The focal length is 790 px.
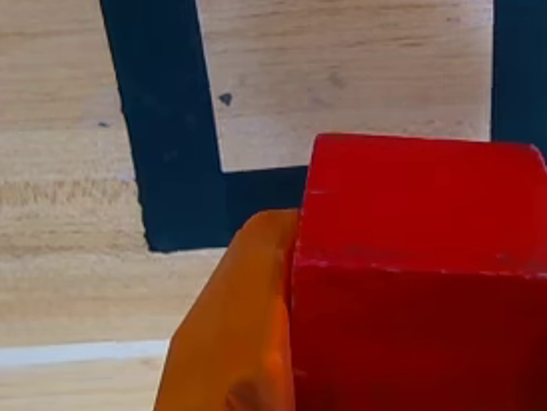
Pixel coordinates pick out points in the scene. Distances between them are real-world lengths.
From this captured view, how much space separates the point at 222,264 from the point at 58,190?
0.258ft

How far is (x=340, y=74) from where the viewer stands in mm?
170

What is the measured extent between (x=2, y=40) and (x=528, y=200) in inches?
4.58

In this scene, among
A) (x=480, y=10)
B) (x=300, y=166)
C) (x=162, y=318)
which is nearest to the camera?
(x=480, y=10)

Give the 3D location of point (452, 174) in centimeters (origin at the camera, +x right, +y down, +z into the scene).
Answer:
(2.9, -0.5, 12.3)

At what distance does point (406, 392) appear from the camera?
0.119 metres

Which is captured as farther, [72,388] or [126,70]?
[72,388]

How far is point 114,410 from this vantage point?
223mm

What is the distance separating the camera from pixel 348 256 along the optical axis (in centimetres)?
10.9

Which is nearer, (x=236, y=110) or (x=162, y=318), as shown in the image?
(x=236, y=110)

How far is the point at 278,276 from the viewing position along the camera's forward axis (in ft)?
0.390

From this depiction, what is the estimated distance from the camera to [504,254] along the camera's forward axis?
0.355ft

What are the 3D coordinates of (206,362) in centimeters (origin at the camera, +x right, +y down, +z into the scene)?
(-0.8, 2.0, 10.5)

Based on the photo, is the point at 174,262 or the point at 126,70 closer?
the point at 126,70

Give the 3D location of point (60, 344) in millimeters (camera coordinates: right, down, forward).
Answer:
(-55, 36, 213)

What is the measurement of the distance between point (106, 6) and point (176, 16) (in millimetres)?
14

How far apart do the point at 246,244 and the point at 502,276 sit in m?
0.042

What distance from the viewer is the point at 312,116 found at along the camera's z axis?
176 millimetres

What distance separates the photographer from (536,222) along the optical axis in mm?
113

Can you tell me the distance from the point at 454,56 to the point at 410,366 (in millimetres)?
77

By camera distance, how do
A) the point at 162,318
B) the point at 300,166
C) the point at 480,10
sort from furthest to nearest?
the point at 162,318 > the point at 300,166 > the point at 480,10

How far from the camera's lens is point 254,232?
0.428ft

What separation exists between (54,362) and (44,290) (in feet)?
0.076
